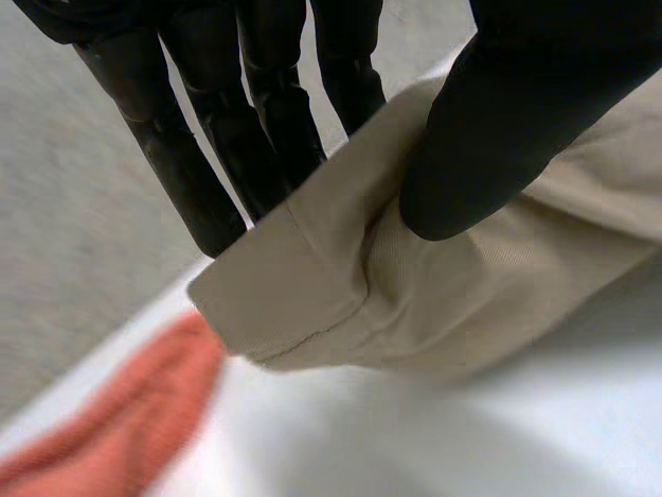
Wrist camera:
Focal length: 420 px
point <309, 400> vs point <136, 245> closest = point <309, 400>
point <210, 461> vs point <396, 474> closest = point <396, 474>
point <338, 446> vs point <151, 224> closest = point <338, 446>
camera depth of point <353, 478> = 17.5 centimeters
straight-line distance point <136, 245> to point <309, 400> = 38.1 centimeters
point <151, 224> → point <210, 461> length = 37.0 centimeters
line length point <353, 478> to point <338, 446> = 1.9 centimeters
